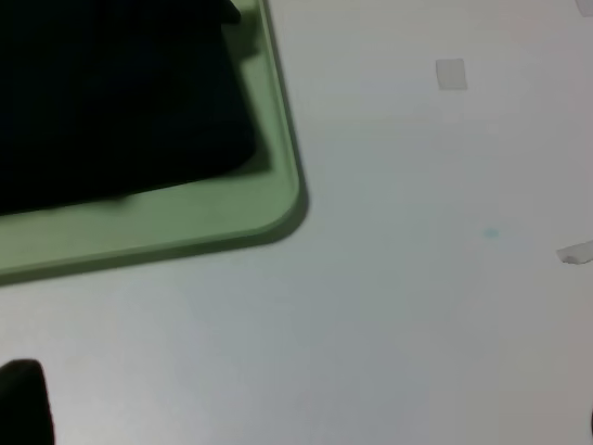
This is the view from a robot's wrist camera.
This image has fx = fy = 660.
point-to-point distance the tray seen at column 270, row 206–the spot at pixel column 25, row 297 - 15.9 cm
the tray seen at column 270, row 206 depth - 42.4 cm
the black short sleeve seen at column 86, row 94 depth (from camera) - 40.7 cm
the spot at pixel column 466, row 210 distance from viewpoint - 42.1 cm
